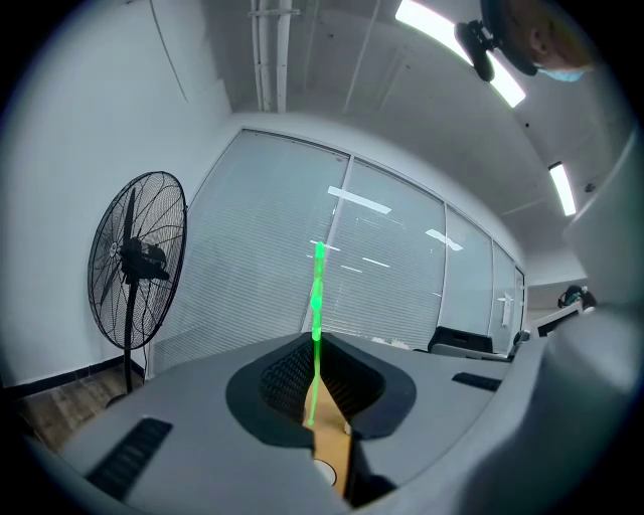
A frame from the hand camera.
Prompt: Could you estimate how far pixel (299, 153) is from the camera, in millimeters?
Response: 1178 mm, roughly.

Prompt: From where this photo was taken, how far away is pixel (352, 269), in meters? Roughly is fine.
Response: Approximately 1.05 m.

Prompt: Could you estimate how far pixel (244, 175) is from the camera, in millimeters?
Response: I'd say 1057 mm.

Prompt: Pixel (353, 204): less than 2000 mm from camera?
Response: yes

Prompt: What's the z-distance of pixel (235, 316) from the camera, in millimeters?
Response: The depth is 865 mm.

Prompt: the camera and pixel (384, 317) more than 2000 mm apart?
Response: no

